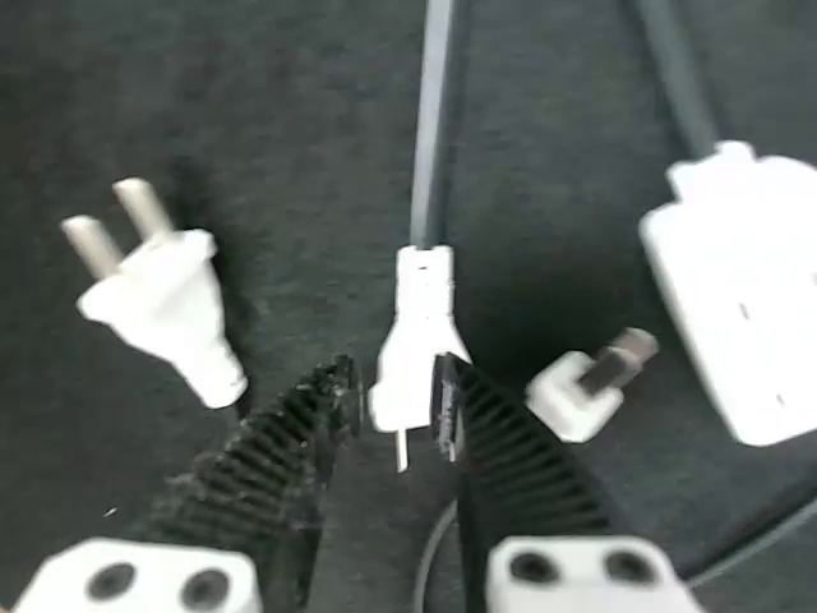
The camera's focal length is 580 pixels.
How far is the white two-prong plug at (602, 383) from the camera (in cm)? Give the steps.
Physical size ~ 1.4 cm
Endpoints: (571, 352), (620, 402)
Size in pixels = sqrt((620 - 571)**2 + (402 - 352)**2) = 70 px
Distance = focal length * physical size / size in pixels = 580 * 1.4 / 70 = 11.6 cm
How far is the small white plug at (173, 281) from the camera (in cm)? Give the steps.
Physical size ~ 2.6 cm
Endpoints: (125, 341), (211, 236)
Size in pixels = sqrt((211 - 125)**2 + (341 - 236)**2) = 136 px
Distance = focal length * physical size / size in pixels = 580 * 2.6 / 136 = 11.1 cm
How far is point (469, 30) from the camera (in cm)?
9.5
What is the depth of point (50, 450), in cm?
14.4
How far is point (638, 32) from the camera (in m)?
0.094
